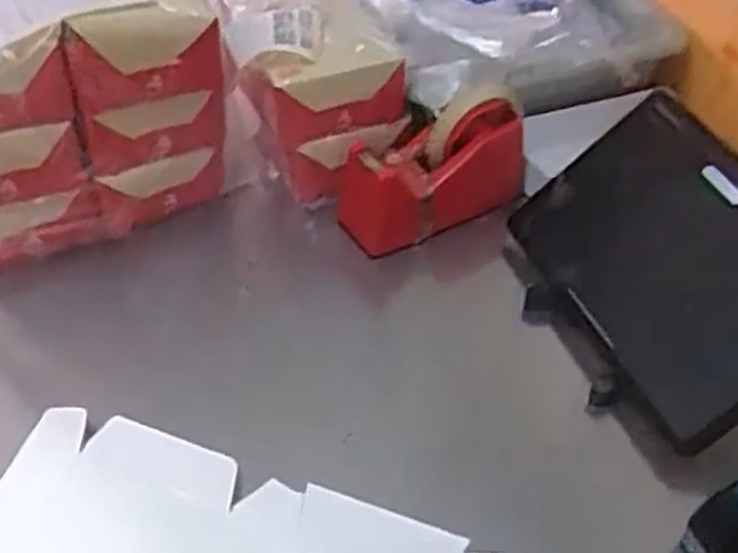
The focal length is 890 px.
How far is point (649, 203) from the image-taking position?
0.664 m

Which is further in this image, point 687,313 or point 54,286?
point 54,286

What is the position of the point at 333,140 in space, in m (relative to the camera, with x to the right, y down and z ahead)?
(-0.029, -0.112, 0.733)

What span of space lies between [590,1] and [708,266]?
27.3 centimetres

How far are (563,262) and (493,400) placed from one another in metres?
0.172

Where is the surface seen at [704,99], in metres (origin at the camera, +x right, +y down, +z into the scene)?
(0.306, -0.161, 0.810)

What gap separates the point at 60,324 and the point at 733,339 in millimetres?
509

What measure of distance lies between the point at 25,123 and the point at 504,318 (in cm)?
42.9

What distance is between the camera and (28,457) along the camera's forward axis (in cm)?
56.5

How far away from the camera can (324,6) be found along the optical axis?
73.8 centimetres

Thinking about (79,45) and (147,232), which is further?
(147,232)

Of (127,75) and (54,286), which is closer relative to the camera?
(127,75)

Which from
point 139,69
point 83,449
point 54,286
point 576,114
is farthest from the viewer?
point 576,114

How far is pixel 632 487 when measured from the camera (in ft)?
2.566

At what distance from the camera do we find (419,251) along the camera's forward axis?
77.3 centimetres

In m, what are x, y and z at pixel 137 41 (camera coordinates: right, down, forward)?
(-0.164, -0.166, 0.627)

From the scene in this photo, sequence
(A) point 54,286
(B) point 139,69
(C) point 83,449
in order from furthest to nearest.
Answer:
(A) point 54,286
(B) point 139,69
(C) point 83,449

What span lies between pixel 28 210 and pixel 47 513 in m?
0.240

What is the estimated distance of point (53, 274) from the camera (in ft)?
2.344

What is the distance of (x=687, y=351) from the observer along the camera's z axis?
610mm

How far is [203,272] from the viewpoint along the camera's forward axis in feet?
2.482

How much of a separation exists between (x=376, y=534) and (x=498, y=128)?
34.1 centimetres

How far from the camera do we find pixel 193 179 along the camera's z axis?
2.394ft
